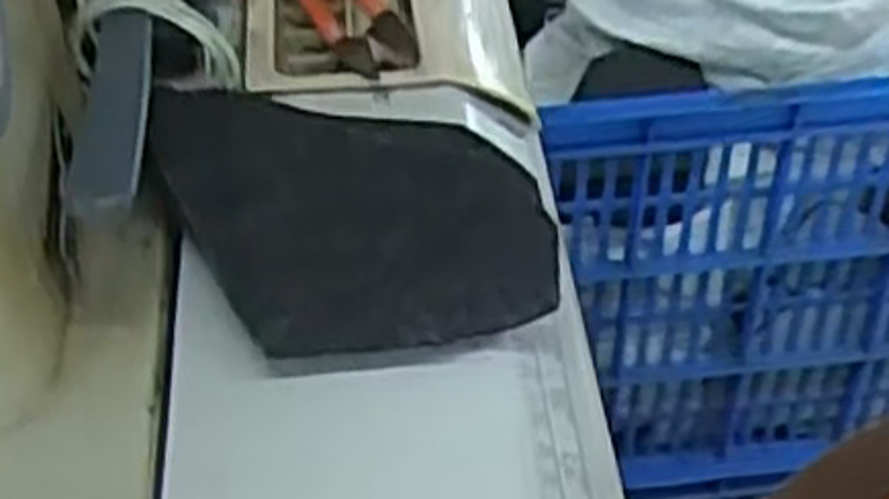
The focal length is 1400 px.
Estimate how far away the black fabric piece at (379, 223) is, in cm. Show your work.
Edges: (177, 223), (556, 225)
True size ≈ 11.6 cm
Size in pixels = √((556 − 177)² + (225 − 223)²) = 379 px
Depth = focal length × true size / size in pixels = 1400 × 11.6 / 379 = 42.8 cm
